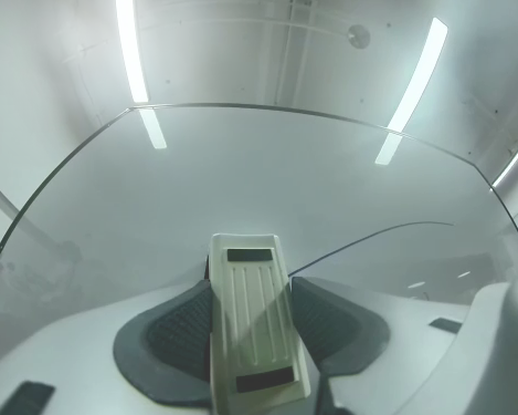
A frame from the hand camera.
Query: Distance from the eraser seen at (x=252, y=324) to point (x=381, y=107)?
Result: approximately 2.99 m
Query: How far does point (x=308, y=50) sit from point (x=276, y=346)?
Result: approximately 2.32 m
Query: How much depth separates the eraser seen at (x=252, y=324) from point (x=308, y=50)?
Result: approximately 1.31 m
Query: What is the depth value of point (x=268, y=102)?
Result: approximately 1.84 m
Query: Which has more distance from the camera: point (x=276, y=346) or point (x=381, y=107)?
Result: point (x=381, y=107)
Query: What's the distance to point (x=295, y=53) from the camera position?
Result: approximately 1.40 m
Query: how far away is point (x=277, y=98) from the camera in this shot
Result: approximately 1.81 m
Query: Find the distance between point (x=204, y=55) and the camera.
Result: approximately 1.44 m
